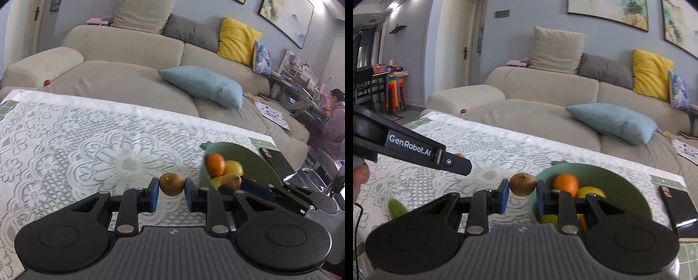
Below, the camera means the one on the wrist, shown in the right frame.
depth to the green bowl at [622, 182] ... 9.7 in.
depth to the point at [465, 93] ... 39.4 in.
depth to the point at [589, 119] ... 28.6 in.
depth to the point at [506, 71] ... 52.8 in.
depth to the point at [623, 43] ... 39.7 in.
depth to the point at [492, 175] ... 14.2 in.
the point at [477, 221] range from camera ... 2.4 in.
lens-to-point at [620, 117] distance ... 25.0 in.
